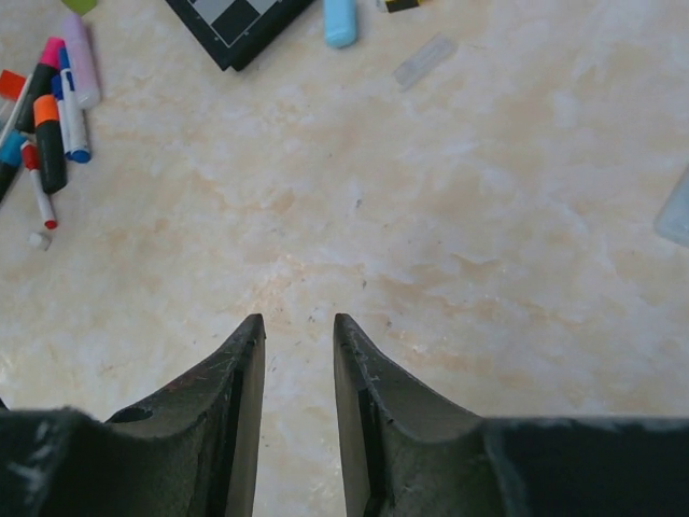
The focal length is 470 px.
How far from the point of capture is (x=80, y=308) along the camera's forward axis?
37.9 centimetres

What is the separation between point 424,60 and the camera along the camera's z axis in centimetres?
32.5

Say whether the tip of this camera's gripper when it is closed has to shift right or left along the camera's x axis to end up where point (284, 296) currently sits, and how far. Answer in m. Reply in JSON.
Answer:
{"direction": "left", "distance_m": 0.027}

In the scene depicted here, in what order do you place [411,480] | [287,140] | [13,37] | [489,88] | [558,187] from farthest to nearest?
[13,37], [287,140], [489,88], [558,187], [411,480]

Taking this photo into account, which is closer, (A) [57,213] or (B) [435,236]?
(B) [435,236]

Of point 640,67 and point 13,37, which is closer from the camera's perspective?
point 640,67

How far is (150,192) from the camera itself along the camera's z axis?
385 millimetres

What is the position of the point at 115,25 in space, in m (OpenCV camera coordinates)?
(-0.237, -0.241, 0.463)

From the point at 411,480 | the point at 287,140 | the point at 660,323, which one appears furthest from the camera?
the point at 287,140

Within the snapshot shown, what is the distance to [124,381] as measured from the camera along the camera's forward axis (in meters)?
0.343

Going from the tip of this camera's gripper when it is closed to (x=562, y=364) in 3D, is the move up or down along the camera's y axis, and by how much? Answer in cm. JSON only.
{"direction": "down", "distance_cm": 3.4}

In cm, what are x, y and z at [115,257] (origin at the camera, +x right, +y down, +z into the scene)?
(-19.3, 0.0, 37.9)

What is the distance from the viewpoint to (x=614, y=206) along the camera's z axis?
0.260 metres

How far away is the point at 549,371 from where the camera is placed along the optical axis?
0.820 feet

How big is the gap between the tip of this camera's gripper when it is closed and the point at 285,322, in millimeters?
165

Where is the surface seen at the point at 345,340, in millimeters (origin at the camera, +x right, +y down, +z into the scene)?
(0, 21, 118)

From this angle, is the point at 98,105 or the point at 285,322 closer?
the point at 285,322

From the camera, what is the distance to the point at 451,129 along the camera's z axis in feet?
1.000

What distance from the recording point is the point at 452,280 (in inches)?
11.00

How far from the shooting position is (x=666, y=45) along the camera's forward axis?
273 mm

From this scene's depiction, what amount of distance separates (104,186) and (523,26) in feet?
1.171

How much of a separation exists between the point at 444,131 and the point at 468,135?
1.6cm

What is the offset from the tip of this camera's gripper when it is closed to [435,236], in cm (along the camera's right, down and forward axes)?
(6.9, -3.5, 14.2)

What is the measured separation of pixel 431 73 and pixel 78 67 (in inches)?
13.85

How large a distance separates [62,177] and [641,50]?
463mm

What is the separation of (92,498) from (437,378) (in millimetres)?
249

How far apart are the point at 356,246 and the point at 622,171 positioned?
15.5cm
